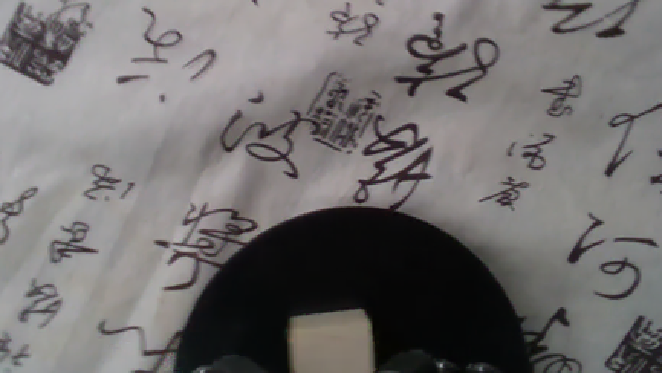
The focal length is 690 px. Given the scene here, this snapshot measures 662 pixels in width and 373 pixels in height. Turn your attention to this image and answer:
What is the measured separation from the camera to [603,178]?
1.013 ft

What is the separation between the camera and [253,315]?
28.8 centimetres

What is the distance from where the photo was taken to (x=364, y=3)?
0.981ft

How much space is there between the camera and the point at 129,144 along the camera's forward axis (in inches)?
11.89

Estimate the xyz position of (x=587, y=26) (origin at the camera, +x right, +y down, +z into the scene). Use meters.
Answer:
(0.112, -0.070, 0.301)

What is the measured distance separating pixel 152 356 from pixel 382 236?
114mm

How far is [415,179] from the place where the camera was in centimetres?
30.7

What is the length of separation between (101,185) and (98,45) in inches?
2.43

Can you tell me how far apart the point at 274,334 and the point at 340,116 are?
98 millimetres

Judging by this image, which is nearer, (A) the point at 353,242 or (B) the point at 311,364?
(B) the point at 311,364

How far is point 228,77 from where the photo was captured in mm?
300

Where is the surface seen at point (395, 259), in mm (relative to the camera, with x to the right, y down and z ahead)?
(27, 30, 290)

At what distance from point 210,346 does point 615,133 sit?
0.200 meters

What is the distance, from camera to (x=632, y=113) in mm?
309

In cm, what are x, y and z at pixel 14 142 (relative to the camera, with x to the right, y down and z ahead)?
(-13.8, -1.9, 30.3)

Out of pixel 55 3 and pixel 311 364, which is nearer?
pixel 311 364

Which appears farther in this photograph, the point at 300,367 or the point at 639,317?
the point at 639,317

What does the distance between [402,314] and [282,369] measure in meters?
0.056

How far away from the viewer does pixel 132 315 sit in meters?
0.305

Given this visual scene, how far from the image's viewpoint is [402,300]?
292mm

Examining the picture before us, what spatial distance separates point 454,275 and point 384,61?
0.097m
